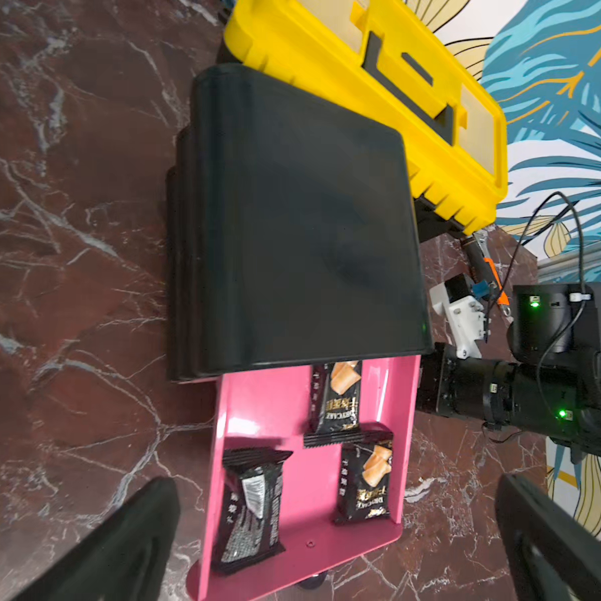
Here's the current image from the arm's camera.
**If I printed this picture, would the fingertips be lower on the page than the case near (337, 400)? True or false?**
true

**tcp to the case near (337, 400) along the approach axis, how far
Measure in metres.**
0.143 metres

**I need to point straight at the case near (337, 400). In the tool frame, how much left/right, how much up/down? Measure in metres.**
0.002 metres to the right, 0.101 metres down

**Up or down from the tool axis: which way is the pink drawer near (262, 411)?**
down

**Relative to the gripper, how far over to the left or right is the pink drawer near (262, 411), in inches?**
2.1 inches to the left

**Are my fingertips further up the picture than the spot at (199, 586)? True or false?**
true

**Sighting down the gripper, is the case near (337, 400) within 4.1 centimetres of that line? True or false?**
false

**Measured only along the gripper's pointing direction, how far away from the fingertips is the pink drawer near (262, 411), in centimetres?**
12.5 centimetres

